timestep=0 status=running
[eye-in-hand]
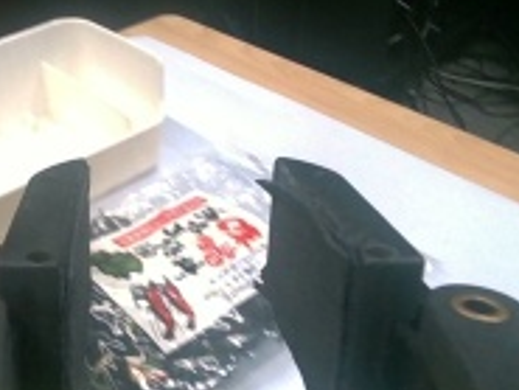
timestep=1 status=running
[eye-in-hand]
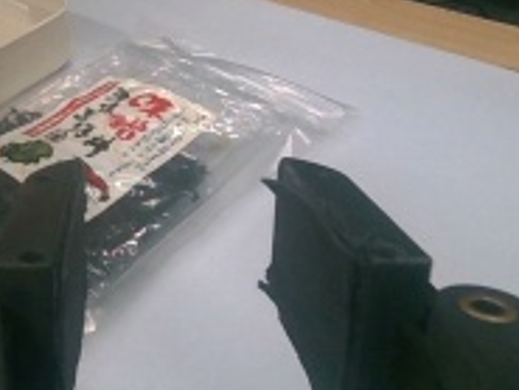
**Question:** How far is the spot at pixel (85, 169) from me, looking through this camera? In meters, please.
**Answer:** 0.337

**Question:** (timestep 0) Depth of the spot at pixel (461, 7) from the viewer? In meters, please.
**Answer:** 2.094

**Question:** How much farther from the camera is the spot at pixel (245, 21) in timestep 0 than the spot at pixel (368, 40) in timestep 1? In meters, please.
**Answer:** 1.217

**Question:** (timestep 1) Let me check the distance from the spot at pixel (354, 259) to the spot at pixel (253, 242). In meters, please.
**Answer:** 0.263

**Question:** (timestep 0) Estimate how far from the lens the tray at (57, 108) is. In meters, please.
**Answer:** 0.512

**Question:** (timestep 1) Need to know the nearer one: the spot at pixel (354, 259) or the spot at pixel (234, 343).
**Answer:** spot at pixel (354, 259)

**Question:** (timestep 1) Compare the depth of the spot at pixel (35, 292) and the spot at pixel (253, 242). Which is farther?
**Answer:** spot at pixel (253, 242)

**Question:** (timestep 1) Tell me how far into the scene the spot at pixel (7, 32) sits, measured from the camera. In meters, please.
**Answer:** 0.444

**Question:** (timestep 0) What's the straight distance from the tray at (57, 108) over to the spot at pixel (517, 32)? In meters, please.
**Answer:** 1.774

